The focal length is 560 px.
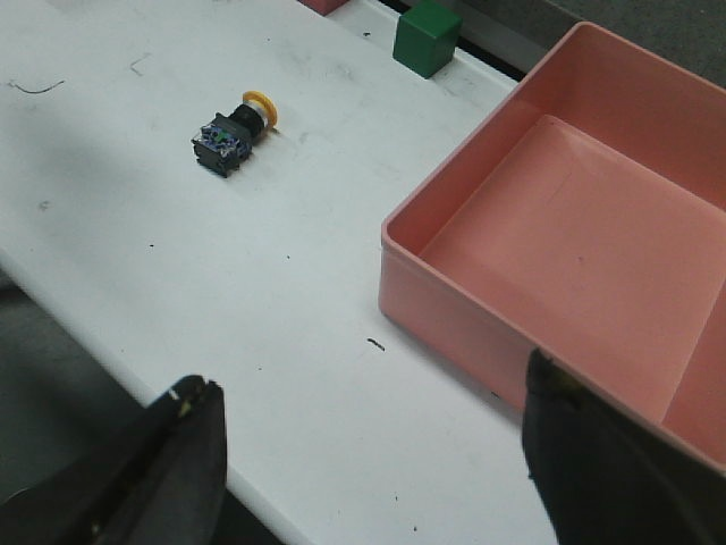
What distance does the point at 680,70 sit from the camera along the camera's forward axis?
0.475m

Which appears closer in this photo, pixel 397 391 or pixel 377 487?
pixel 377 487

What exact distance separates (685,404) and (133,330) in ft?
1.309

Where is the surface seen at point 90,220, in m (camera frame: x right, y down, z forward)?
(-0.217, -0.031, 0.453)

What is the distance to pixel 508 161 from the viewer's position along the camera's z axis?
53.5cm

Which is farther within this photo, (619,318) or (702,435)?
(619,318)

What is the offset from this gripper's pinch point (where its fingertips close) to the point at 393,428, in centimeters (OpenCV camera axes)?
(2.0, 8.6, 27.4)

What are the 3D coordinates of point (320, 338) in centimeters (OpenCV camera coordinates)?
(-3.0, 6.0, 42.1)

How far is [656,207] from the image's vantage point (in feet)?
1.727

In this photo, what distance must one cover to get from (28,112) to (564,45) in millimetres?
477

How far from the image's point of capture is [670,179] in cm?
54.4

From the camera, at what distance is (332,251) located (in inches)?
18.32

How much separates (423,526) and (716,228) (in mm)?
387

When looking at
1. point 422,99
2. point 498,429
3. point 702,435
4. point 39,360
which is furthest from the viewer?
point 39,360

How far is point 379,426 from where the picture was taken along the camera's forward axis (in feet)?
1.280

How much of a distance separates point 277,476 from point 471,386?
152 millimetres

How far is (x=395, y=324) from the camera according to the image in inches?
17.07

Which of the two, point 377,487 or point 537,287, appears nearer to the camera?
point 377,487

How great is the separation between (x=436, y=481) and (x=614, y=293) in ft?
0.730

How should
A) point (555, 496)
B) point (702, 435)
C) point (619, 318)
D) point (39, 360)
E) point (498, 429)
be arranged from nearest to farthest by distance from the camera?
point (555, 496), point (702, 435), point (498, 429), point (619, 318), point (39, 360)

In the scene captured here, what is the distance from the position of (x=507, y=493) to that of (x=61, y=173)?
1.409 ft

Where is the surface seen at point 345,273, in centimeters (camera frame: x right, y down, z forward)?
(-1.2, 1.1, 45.5)

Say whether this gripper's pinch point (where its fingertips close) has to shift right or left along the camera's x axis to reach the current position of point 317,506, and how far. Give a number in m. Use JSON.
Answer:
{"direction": "left", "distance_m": 0.030}

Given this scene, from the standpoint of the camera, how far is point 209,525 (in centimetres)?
10.6

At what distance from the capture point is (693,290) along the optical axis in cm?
48.2

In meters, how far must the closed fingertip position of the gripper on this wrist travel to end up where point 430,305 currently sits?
0.262

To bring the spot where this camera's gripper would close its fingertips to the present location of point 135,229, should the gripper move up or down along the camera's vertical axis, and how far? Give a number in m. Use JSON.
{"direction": "up", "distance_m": 0.056}
